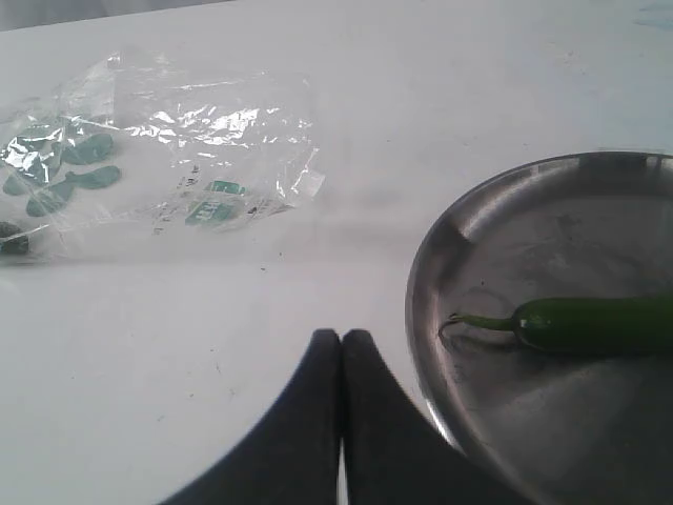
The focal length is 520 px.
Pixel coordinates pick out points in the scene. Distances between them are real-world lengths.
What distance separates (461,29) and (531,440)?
424 millimetres

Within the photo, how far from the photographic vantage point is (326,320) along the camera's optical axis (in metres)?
0.273

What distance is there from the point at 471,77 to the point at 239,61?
0.228 meters

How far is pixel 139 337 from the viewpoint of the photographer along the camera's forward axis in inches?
10.96

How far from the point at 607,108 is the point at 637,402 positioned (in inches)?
9.81

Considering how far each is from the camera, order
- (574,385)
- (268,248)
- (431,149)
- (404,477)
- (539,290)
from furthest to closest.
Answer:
(431,149), (268,248), (539,290), (574,385), (404,477)

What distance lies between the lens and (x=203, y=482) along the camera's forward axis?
2.49 inches

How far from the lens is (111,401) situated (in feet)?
0.826

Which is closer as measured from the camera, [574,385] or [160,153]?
[574,385]

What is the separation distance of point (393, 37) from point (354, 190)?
24.9 centimetres

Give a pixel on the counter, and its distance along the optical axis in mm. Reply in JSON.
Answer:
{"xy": [315, 62], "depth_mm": 503}

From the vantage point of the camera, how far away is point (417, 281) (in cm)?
27.9

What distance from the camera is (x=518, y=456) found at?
0.211 metres

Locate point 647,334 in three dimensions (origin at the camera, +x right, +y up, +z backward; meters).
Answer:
(0.136, -0.046, -0.227)

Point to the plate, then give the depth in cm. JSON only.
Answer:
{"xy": [442, 253], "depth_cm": 29.3}

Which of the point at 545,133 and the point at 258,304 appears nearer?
the point at 258,304

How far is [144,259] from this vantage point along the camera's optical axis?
322 mm

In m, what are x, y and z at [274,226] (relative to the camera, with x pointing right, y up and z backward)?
(-0.038, 0.002, -0.332)

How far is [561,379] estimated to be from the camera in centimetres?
23.4
